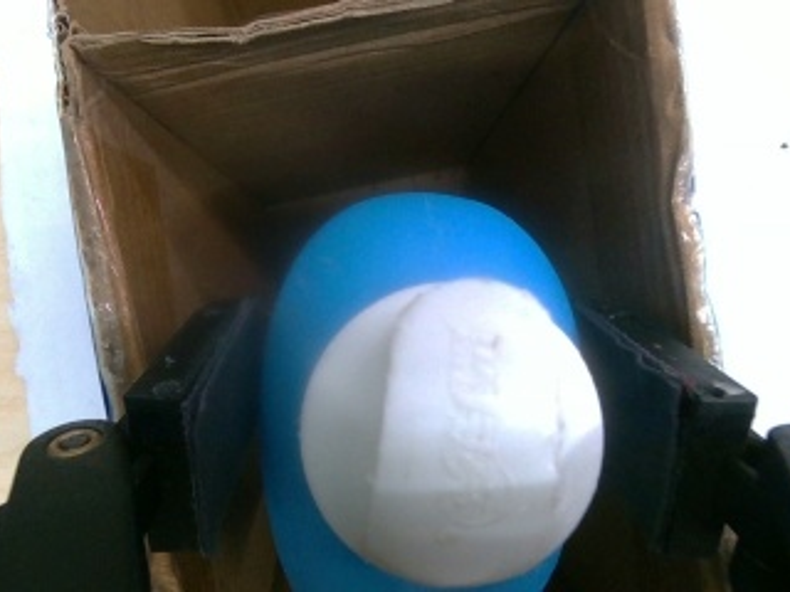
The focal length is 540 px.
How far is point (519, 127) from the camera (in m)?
0.150
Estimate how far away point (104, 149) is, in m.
0.091
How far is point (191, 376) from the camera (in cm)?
7.1
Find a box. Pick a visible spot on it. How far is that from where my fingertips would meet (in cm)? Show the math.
Where the fingertips would meet: at (404, 331), depth ≈ 11.4 cm
Box: at (257, 112), depth ≈ 12.1 cm
Forward = object depth − fingertip depth = 12.1 − 11.4 = 0.7 cm
Right of the fingertips ≈ -3.2 cm
Down from the fingertips ≈ -4.9 cm
Straight-line distance = √(forward² + right² + down²) = √(0.7² + (-3.2)² + (-4.9)²) = 5.9 cm
